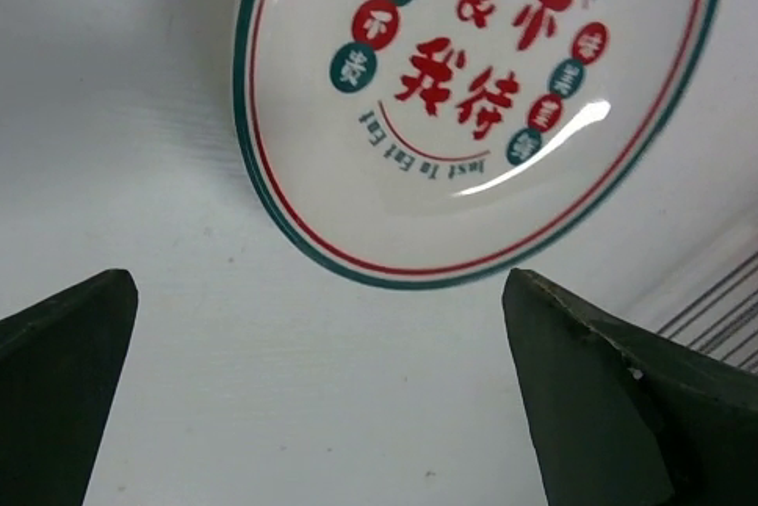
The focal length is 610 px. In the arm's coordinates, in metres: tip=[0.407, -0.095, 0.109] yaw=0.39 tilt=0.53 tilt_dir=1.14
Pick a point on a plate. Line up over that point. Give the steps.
Plate: at (476, 10)
Going straight down, the gripper lands at: (249, 180)
Gap right in the image ~ 0.093 m
Gap up in the image ~ 0.041 m
Image right, in the arm's axes = (cos(yaw), sin(yaw)) = (cos(0.39), sin(0.39)) = (0.925, 0.380)
Image up, in the arm's axes = (-sin(yaw), cos(yaw)) = (-0.380, 0.925)
Move = gap right * image right + gap up * image up = 0.093 * (0.925, 0.380) + 0.041 * (-0.380, 0.925) = (0.070, 0.073) m
New position = tip + move = (0.407, -0.095) + (0.070, 0.073) = (0.477, -0.022) m
Length of the move = sqrt(0.070**2 + 0.073**2) = 0.101 m
Lined up to begin with (within 0.02 m)? 0.101 >= 0.02, so no
